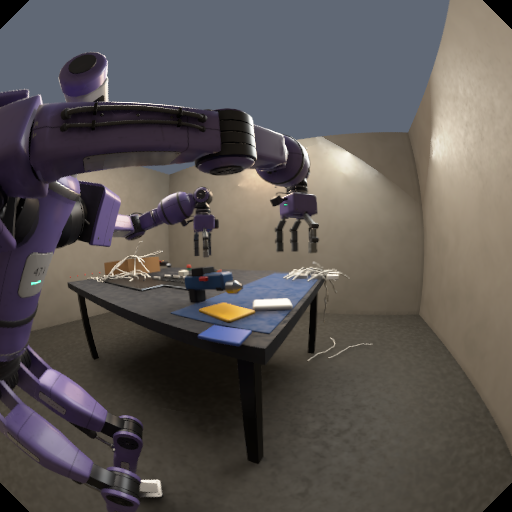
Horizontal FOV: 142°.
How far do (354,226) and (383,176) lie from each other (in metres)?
0.835

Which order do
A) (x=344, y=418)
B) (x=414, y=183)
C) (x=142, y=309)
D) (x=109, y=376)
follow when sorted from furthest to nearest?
(x=414, y=183) > (x=109, y=376) > (x=344, y=418) > (x=142, y=309)

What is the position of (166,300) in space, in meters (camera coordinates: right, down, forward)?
(-0.436, 0.217, 0.923)

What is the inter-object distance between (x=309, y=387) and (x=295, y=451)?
0.570m

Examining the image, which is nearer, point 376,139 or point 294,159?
point 294,159

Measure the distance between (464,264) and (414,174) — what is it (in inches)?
62.38

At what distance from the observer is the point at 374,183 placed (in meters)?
2.351

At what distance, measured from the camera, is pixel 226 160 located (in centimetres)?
26.0

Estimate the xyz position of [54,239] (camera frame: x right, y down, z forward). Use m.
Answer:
(-0.383, -0.031, 0.257)

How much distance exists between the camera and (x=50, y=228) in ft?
0.760

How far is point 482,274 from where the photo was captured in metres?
0.827

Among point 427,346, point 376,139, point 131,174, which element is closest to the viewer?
point 427,346

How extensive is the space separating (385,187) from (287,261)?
1.767 m

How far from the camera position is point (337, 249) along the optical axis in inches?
104.34

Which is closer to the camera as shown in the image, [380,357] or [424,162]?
[380,357]

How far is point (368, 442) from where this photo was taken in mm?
627

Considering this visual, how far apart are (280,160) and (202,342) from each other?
520 millimetres

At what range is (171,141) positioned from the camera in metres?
0.199

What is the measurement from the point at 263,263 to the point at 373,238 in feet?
5.410

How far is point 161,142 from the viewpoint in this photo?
0.627 feet

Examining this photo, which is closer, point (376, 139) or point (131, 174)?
point (376, 139)

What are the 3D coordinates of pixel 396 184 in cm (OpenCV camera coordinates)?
(189.4, -96.4, 221.3)

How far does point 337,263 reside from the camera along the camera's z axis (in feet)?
8.732
